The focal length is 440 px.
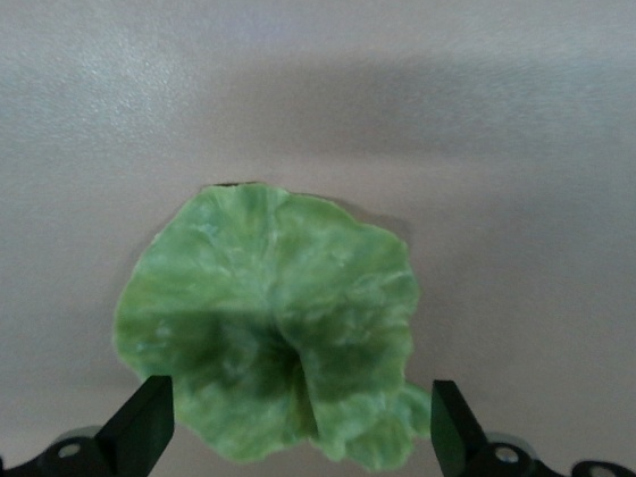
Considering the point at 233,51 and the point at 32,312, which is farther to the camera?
the point at 32,312

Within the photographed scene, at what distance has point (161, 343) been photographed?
0.172 m

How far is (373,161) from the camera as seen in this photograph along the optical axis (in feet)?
0.564

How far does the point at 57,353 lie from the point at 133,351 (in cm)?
4.0

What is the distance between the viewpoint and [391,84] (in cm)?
16.4

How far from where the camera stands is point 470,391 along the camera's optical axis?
0.206 m

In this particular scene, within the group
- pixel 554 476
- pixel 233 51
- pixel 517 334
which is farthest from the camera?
pixel 517 334

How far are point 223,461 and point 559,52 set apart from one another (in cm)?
22.7

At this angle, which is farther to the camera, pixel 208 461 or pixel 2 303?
pixel 208 461

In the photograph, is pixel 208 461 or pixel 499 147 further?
pixel 208 461

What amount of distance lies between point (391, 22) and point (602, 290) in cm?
15.0

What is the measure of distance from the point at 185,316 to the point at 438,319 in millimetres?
107

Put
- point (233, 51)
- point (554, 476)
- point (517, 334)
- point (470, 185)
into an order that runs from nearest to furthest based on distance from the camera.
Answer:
point (554, 476)
point (233, 51)
point (470, 185)
point (517, 334)

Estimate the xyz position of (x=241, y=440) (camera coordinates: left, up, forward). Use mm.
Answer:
(31, -82, 179)

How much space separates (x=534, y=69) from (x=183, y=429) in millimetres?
211

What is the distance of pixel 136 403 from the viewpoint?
133 mm

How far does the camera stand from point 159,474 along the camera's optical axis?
0.677 ft

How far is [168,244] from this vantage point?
0.555 feet

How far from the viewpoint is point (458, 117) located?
169mm

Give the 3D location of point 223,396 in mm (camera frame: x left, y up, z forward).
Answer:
(38, -63, 176)

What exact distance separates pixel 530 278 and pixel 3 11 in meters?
0.224

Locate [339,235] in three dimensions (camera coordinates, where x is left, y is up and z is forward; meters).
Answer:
(-0.008, 0.001, 0.169)

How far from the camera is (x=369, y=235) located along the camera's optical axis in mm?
170
